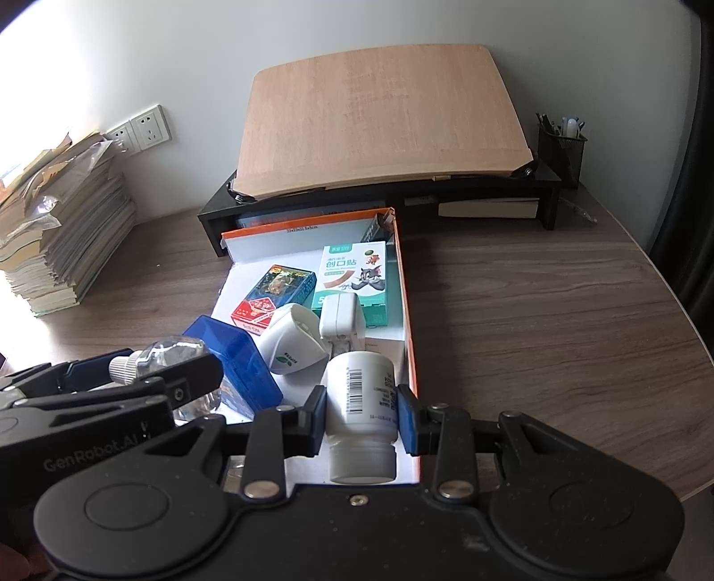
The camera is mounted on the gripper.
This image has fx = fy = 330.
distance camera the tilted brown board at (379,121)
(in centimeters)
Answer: 37.7 cm.
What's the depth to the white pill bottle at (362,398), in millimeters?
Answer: 125 mm.
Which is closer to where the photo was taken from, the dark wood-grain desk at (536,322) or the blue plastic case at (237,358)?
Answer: The blue plastic case.
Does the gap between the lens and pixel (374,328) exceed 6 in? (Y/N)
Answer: Y.
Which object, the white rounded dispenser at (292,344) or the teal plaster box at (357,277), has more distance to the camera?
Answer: The teal plaster box.
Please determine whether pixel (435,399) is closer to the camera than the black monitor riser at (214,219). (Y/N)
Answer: Y.
